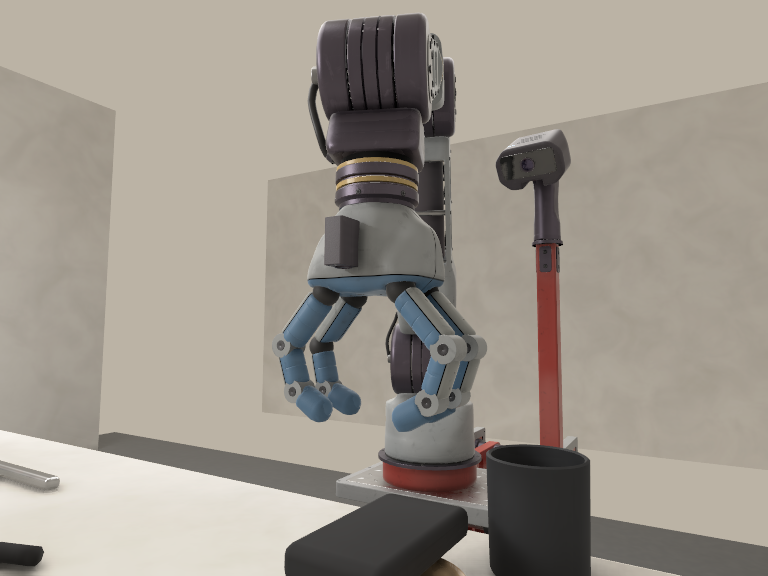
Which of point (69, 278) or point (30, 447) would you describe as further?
point (69, 278)

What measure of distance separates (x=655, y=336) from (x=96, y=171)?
4.66 meters

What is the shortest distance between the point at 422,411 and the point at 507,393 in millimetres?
4488

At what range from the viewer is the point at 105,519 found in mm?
541

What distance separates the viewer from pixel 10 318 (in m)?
3.60

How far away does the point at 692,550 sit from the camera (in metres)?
2.25

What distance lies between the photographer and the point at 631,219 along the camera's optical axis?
4169mm

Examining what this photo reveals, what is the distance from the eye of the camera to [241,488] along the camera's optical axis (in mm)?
651

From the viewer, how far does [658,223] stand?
4067 millimetres

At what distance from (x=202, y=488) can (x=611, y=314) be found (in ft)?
13.49

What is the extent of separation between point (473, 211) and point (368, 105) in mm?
4643

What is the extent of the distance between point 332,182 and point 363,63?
5.56m

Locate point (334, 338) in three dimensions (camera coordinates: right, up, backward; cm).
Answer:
(-3.8, -3.9, -39.5)

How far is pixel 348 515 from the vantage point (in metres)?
0.40

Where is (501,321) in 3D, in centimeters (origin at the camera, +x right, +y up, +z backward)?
(106.8, -30.4, -465.7)

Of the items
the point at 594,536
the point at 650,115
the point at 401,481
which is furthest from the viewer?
the point at 650,115

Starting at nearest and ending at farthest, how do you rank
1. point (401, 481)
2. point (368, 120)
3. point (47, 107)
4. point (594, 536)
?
point (368, 120) → point (401, 481) → point (594, 536) → point (47, 107)

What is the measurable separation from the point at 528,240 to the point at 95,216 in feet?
12.00

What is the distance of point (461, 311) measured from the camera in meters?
4.86

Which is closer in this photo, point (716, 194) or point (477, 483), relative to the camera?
point (477, 483)

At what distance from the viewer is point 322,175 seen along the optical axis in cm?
585.6

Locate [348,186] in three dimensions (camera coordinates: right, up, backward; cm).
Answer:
(-2.4, 6.8, -34.6)
